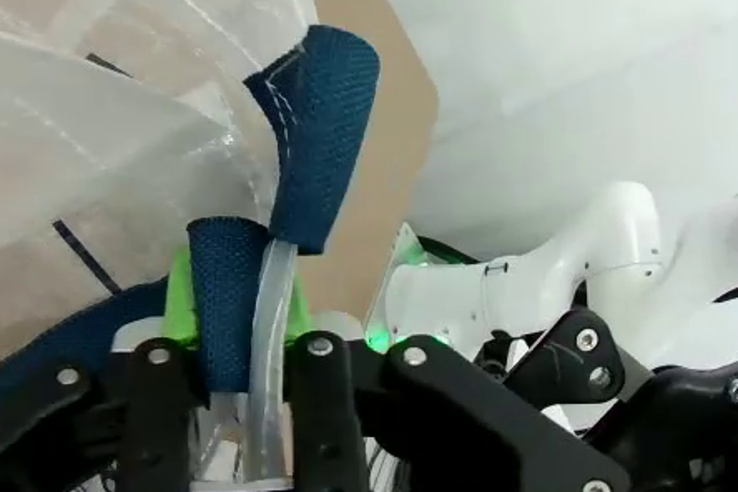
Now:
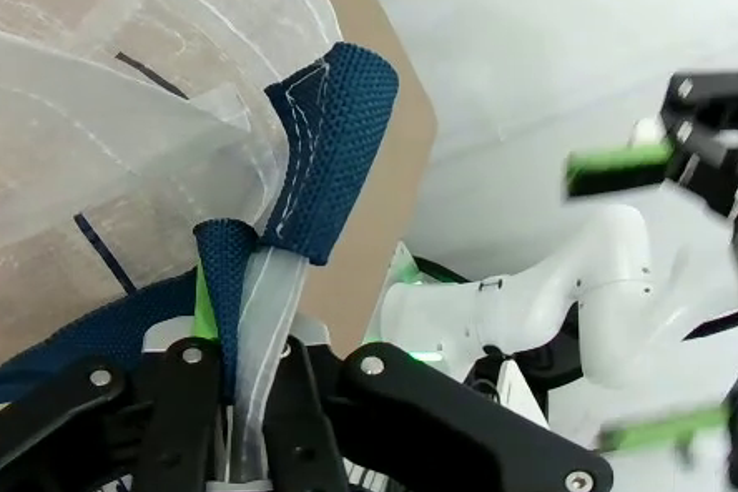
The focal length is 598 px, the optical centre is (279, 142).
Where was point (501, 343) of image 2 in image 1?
[508, 326]
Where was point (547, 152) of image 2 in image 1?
[552, 126]
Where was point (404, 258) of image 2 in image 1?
[409, 238]
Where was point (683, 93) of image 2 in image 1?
moved
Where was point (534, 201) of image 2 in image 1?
[539, 177]
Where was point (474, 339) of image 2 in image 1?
[481, 323]
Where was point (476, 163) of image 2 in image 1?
[480, 139]
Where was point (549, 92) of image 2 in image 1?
[552, 66]
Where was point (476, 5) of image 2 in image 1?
out of view
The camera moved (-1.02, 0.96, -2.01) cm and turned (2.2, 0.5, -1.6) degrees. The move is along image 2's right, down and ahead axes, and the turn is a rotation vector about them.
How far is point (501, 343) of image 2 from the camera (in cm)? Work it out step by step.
Match in image 1: (508, 326)
Lens distortion: too large to triangulate
Depth by eye ≈ 71.4 cm
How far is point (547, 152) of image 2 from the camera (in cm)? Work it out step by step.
Match in image 1: (552, 126)
Lens distortion: too large to triangulate
Depth by eye ≈ 137.7 cm
